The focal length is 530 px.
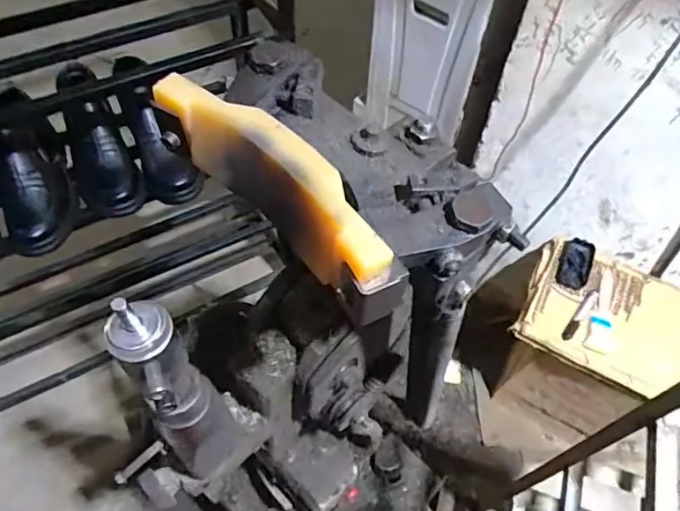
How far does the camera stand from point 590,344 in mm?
998

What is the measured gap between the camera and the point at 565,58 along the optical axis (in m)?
0.845

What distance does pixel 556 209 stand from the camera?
3.544 ft

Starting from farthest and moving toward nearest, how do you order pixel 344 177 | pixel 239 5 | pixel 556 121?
pixel 556 121, pixel 239 5, pixel 344 177

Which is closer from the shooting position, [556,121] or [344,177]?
[344,177]

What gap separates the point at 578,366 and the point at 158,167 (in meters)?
0.841

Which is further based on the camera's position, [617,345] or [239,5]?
[617,345]

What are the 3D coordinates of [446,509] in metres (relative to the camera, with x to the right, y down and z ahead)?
(0.219, 0.524, 1.101)

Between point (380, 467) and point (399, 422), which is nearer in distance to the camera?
point (380, 467)

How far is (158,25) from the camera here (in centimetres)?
82.4

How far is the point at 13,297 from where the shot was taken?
55.69 inches

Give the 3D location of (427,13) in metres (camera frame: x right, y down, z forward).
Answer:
(0.159, -0.439, 0.971)

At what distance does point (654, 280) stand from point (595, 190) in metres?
0.242

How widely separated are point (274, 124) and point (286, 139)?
0.015 m

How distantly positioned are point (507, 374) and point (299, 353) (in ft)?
2.552

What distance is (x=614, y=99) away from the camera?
0.853 m

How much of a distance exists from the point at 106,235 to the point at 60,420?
19.29 inches

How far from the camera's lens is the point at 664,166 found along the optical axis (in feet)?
2.968

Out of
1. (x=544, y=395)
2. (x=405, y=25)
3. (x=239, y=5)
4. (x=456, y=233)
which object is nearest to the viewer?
(x=456, y=233)

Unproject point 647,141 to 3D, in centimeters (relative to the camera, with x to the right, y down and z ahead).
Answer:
(50.8, -18.8, 88.1)

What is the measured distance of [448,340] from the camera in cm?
49.6

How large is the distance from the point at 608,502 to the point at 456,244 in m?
1.114

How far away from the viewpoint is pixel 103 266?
1461 millimetres
